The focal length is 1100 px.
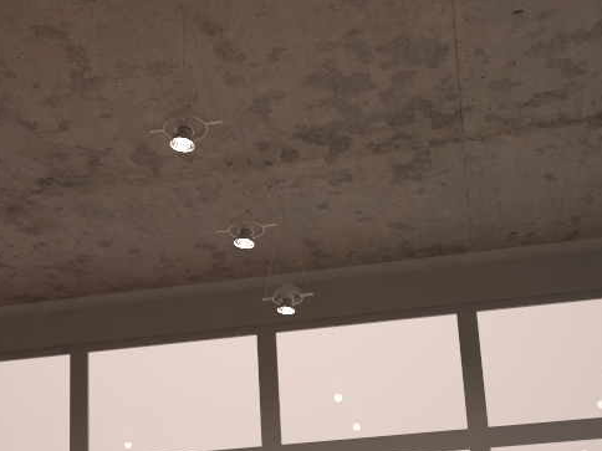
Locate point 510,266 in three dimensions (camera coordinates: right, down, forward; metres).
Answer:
(1.04, 0.21, 5.49)

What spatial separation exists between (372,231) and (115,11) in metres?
2.12

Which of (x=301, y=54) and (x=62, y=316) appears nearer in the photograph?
(x=301, y=54)

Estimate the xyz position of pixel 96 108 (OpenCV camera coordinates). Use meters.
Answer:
(-0.74, -0.42, 4.04)

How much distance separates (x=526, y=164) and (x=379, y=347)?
1.30m

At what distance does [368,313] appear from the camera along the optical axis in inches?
219

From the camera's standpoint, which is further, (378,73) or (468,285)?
(468,285)

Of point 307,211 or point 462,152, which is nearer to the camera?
point 462,152

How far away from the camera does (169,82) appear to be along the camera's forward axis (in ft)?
12.8

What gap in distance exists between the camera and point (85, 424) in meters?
5.61

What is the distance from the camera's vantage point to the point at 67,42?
11.9 feet

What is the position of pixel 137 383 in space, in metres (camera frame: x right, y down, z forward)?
(-0.85, 0.82, 5.65)

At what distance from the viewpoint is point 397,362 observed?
545 cm

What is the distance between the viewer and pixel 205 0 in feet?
11.4

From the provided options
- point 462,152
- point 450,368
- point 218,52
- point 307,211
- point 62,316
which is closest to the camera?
point 218,52

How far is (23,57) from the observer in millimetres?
3703

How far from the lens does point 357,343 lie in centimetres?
552

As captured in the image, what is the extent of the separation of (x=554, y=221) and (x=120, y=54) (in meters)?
2.45

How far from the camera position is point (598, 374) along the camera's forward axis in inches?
207

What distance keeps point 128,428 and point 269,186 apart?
5.38ft

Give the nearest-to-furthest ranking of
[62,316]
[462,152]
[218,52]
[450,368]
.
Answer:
[218,52]
[462,152]
[450,368]
[62,316]

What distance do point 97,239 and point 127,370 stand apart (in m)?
0.87

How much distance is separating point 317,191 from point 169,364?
4.66 feet
